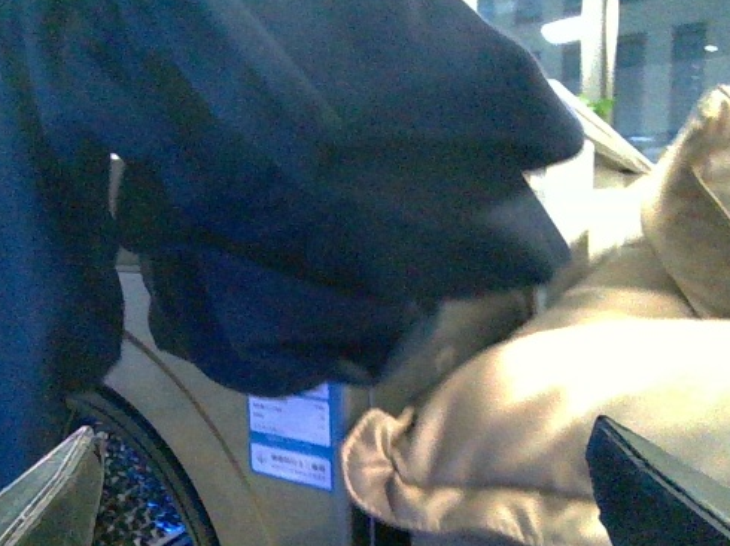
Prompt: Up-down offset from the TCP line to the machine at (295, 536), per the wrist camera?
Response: Shift 26.6 centimeters down to line up.

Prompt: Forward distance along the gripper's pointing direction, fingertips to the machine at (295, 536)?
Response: Roughly 19.0 centimeters ahead of the tips.

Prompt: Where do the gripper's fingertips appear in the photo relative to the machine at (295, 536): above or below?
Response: The gripper's fingertips appear above the machine at (295, 536) in the photo.

